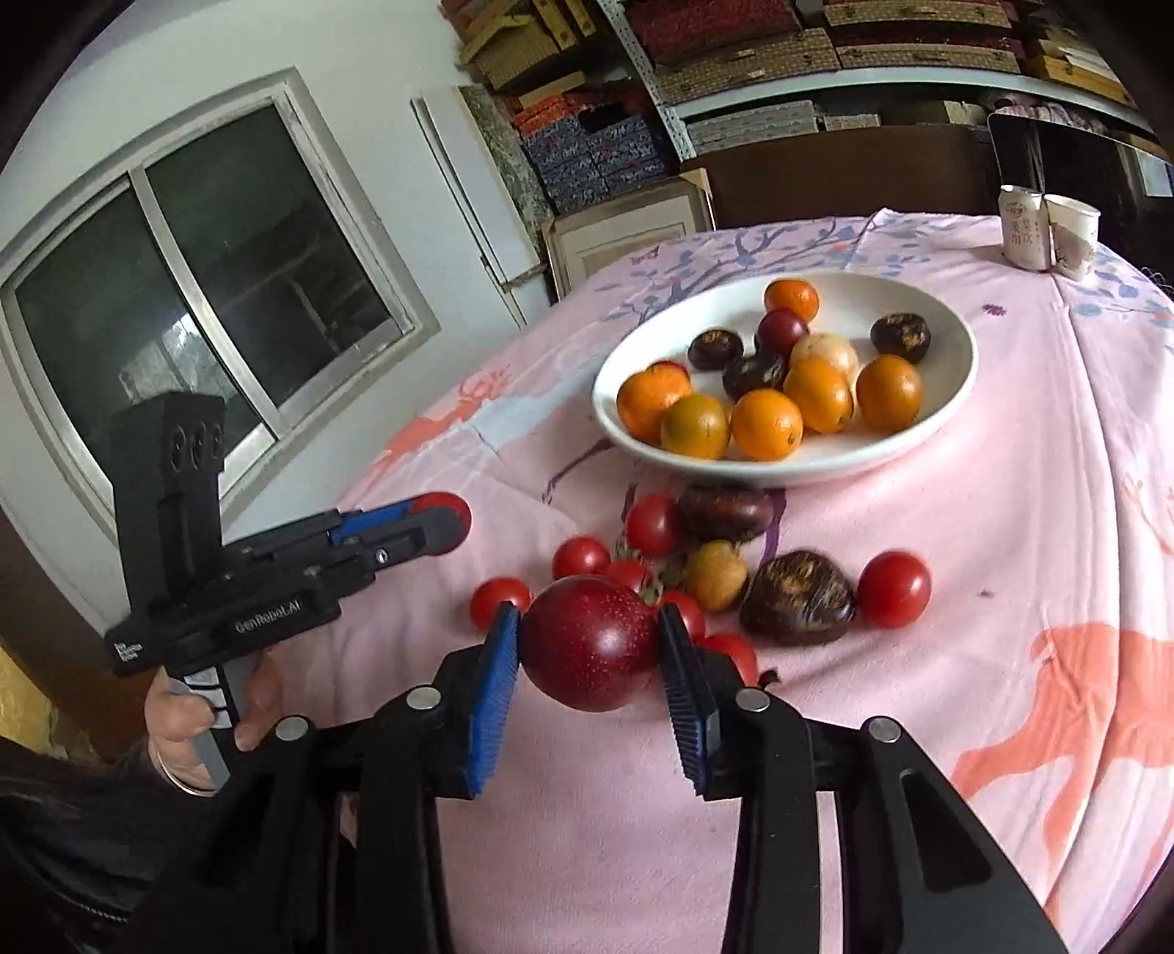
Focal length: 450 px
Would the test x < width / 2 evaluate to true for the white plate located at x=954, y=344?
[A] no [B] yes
A

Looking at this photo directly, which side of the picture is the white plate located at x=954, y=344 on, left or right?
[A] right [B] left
A

